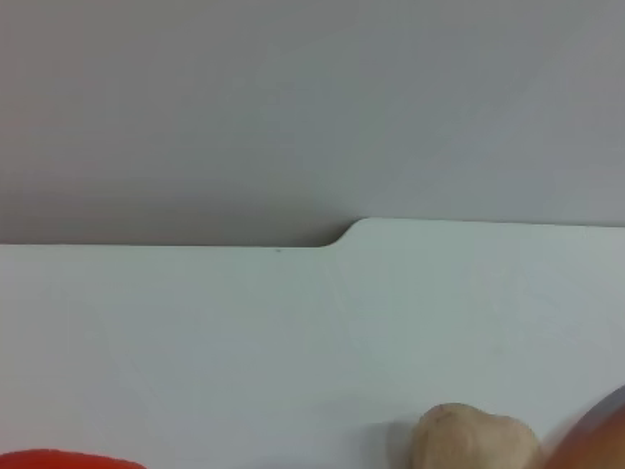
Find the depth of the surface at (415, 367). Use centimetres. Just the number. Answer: 44.1
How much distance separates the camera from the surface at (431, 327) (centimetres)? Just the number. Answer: 47.3
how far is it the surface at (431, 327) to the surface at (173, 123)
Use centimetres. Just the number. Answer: 18.5
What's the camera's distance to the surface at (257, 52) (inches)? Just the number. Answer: 14.5
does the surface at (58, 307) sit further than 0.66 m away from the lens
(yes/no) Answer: no
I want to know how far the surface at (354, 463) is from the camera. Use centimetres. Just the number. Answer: 37.1
